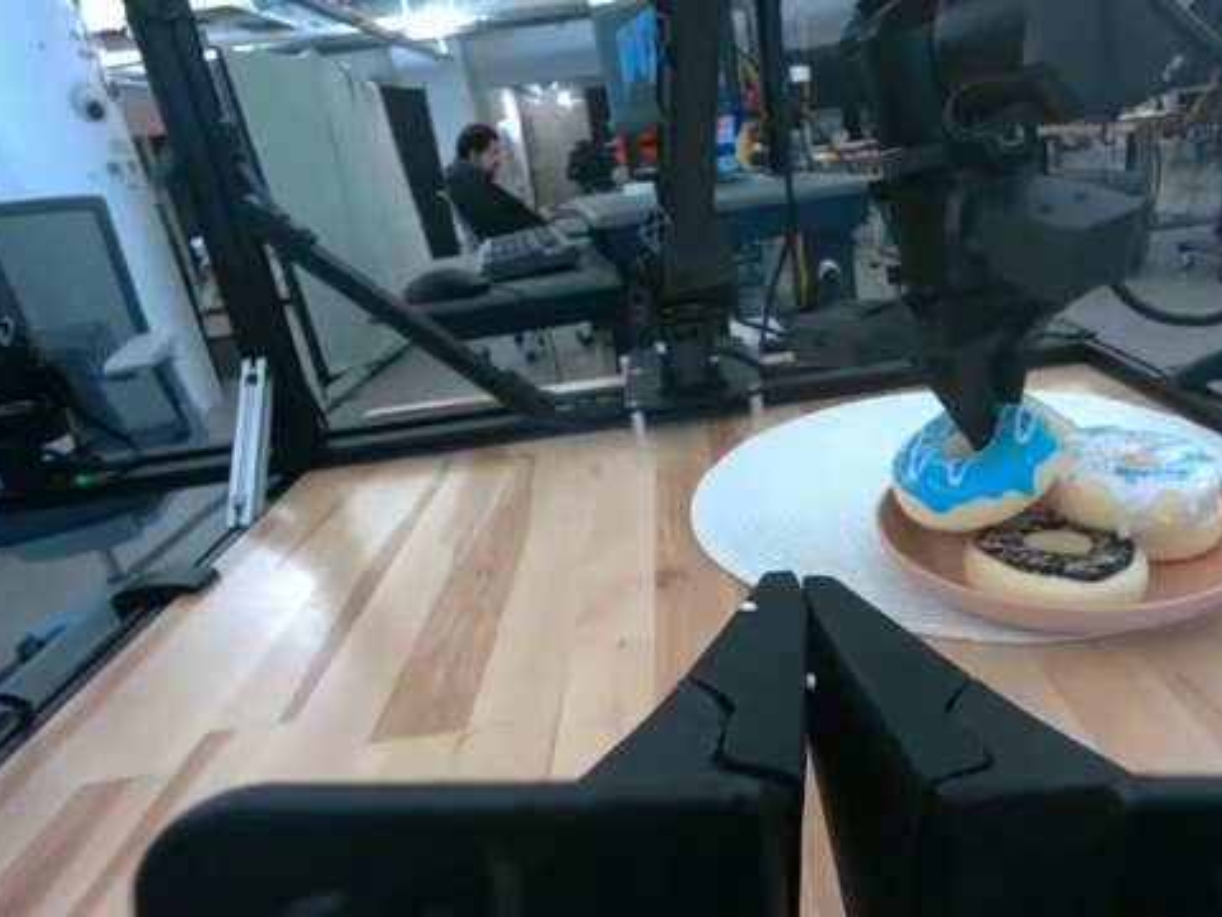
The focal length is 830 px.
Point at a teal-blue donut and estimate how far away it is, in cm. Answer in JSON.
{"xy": [940, 480], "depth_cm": 42.1}
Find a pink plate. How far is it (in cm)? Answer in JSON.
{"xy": [1195, 584], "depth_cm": 38.7}
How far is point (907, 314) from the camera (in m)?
0.372
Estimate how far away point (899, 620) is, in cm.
41.2
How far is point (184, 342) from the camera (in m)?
2.255
